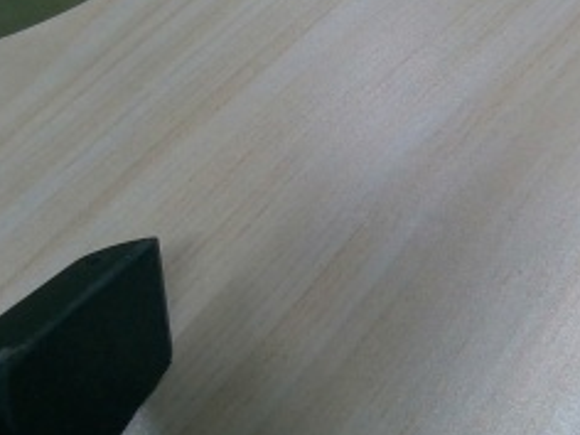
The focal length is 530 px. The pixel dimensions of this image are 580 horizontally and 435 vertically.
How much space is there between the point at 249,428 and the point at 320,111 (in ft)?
0.225

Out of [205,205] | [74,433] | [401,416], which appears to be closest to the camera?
[74,433]

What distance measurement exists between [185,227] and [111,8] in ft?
0.228

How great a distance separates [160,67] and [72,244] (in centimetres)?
4.8

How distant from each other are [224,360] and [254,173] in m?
0.040

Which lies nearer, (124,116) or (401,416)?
(401,416)

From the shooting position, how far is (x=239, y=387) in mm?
97

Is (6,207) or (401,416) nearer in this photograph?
(401,416)

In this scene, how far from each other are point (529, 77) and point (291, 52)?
0.190 feet

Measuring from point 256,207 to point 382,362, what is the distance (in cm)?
4.1

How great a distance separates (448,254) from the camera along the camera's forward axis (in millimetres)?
102

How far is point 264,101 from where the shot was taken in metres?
0.126

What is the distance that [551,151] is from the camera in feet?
0.359

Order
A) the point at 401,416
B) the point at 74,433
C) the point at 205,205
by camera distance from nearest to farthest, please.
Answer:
the point at 74,433 → the point at 401,416 → the point at 205,205

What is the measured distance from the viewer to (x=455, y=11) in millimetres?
132

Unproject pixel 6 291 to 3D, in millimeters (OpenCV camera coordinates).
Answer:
(-54, 14, 112)

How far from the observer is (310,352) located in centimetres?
9.8

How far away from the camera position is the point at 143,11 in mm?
145

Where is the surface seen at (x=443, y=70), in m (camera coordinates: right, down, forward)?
(0.037, -0.035, 0.124)

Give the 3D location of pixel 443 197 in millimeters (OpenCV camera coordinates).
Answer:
(32, -4, 108)

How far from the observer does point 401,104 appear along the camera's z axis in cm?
12.0

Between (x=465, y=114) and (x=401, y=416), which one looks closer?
(x=401, y=416)

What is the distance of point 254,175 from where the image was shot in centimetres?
11.7
